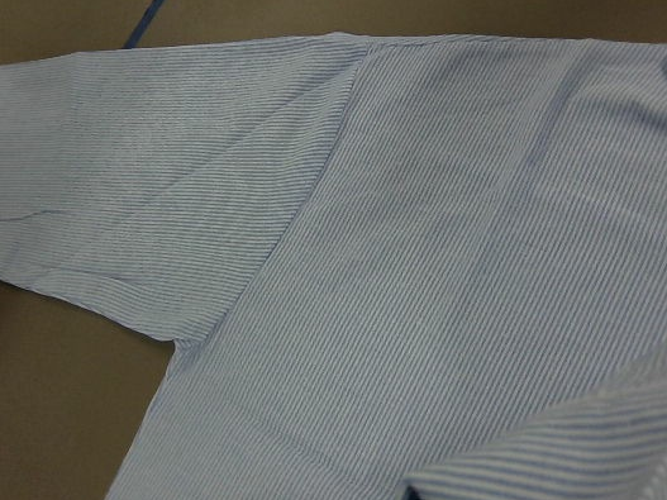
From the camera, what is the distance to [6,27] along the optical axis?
494 mm

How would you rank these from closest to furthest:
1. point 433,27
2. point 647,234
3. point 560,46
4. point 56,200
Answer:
point 647,234 → point 560,46 → point 433,27 → point 56,200

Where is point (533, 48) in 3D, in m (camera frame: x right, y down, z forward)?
(0.117, -0.118, 0.336)

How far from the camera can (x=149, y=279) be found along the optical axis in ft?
1.232

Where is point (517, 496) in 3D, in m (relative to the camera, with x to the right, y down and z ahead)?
(0.049, 0.066, 0.159)

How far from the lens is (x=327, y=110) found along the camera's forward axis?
367mm

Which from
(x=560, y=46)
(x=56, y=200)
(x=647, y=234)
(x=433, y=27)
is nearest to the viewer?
(x=647, y=234)

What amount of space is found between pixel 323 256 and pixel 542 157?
0.440 feet

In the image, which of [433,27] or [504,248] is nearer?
[504,248]

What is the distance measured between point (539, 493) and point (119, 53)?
41.3 centimetres

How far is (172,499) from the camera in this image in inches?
12.98

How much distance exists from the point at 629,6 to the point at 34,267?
16.26 inches

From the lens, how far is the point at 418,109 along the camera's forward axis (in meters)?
0.349

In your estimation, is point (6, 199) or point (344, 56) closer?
point (344, 56)

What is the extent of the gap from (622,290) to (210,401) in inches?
8.99

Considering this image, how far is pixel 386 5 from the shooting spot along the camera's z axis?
0.379 m

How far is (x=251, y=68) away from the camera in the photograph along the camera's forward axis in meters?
0.396

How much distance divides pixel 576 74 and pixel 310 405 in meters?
0.236

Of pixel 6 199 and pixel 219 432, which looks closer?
pixel 219 432

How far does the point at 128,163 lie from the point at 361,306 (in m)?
0.200

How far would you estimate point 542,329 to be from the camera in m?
0.291

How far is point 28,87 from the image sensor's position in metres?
0.462

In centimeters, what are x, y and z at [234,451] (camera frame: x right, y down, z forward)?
(-5.4, 11.0, 32.6)
